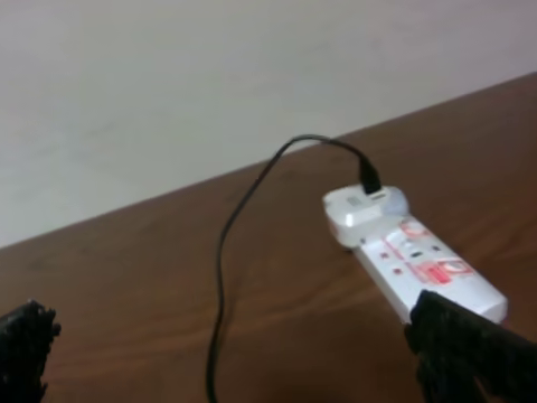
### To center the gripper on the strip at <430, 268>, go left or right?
Right.

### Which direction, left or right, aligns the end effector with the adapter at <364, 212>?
Right.

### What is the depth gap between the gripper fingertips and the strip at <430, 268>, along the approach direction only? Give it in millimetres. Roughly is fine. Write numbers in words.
One hundred sixty-eight millimetres.

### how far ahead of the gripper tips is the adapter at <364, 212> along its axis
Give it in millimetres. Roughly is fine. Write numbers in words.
Two hundred twenty-one millimetres.

